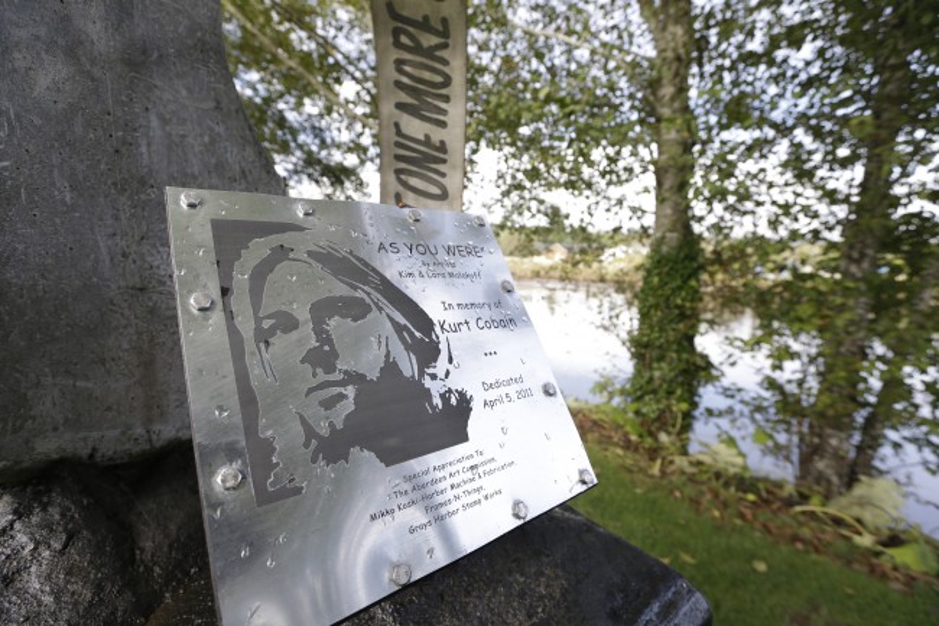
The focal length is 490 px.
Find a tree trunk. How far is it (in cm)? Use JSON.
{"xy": [855, 282], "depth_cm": 319.5}
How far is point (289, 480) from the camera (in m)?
1.452
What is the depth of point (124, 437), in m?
1.892
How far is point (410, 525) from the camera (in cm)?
152.9
